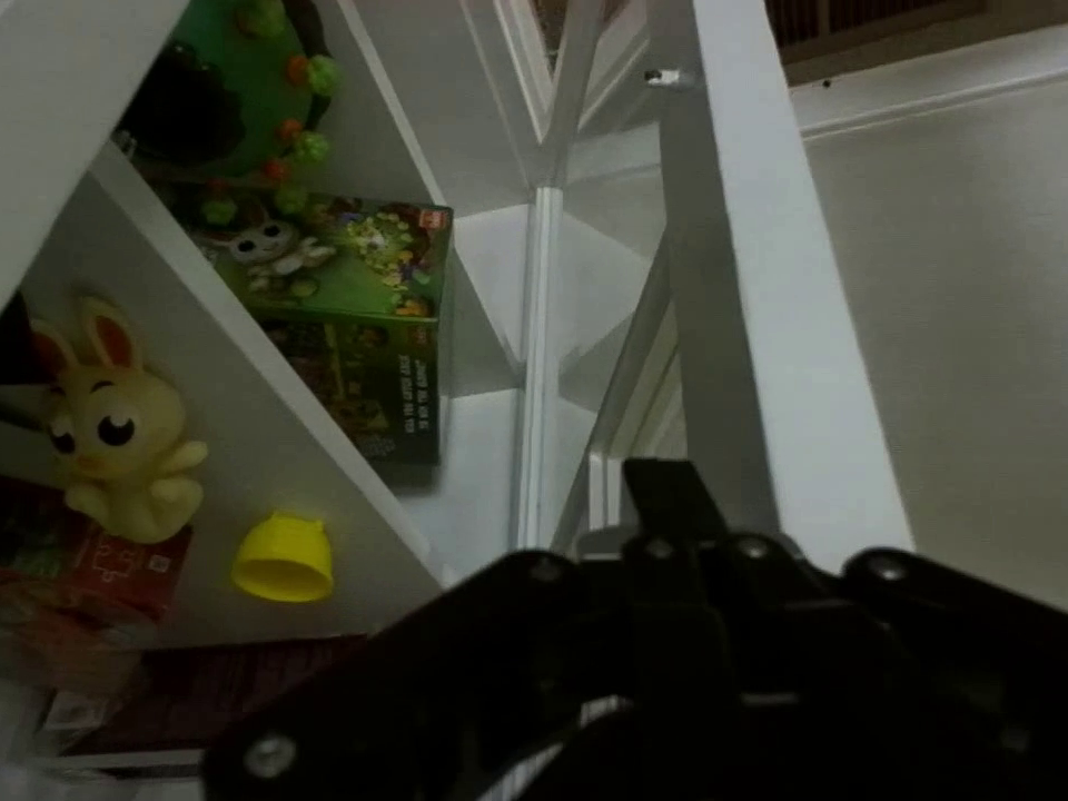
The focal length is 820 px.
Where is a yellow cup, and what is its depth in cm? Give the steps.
Position in the image: (284, 560)
Endpoints: (235, 557), (332, 557)
Span in the image = 332 - 235 = 97 px
Physical span: about 5.2 cm
Depth = focal length * physical span / span in the image = 820 * 5.2 / 97 = 44.0 cm
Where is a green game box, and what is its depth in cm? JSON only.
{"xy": [354, 257], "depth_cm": 59.4}
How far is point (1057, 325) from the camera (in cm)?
71.7
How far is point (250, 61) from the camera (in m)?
0.492
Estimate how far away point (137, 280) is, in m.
0.324
